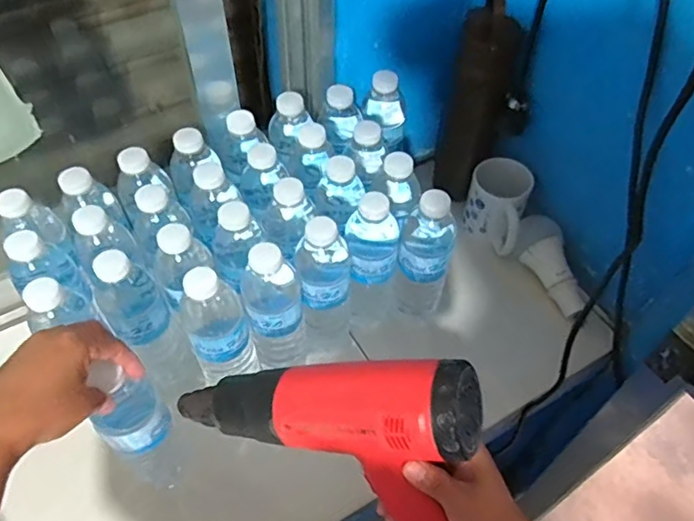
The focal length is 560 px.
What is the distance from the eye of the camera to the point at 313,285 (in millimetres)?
591

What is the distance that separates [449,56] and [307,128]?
0.241 m

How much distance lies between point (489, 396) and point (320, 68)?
1.540 ft

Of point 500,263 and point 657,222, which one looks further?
point 500,263

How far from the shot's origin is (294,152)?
27.70 inches

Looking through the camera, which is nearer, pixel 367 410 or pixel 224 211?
pixel 367 410

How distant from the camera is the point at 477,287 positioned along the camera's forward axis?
743 mm

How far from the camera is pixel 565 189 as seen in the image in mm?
727

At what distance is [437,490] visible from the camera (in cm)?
40.7

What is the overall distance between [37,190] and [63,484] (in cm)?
32.8

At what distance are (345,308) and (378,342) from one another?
61 mm

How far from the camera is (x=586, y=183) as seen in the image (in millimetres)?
693

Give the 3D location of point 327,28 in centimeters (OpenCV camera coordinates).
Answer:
(-2.3, -27.3, 68.2)

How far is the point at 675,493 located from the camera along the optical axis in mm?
1451

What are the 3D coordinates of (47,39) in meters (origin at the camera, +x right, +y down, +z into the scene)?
(-0.406, -0.299, 0.786)

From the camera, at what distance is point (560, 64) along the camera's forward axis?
654 millimetres

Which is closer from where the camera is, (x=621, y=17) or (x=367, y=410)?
(x=367, y=410)

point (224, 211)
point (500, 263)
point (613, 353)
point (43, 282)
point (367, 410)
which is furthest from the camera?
point (500, 263)

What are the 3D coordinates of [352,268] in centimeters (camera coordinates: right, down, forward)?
(0.6, 1.0, 61.3)

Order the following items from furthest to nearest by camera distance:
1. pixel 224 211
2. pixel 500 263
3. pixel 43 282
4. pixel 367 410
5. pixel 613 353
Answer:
pixel 500 263 → pixel 613 353 → pixel 224 211 → pixel 43 282 → pixel 367 410

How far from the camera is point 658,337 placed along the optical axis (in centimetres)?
65.3

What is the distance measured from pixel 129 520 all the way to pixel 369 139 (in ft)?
1.573

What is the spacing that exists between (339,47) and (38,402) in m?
0.518
